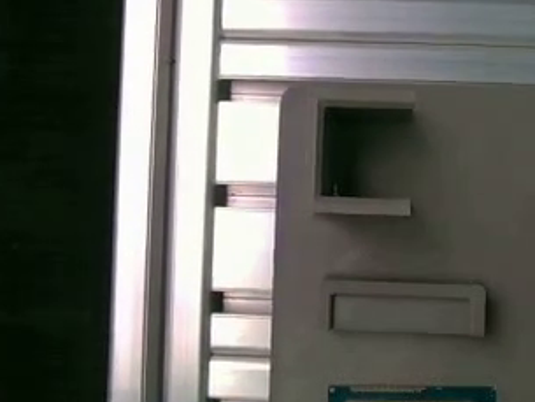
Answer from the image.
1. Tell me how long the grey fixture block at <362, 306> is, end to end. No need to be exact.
6 cm
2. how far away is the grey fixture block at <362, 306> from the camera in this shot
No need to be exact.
24 cm
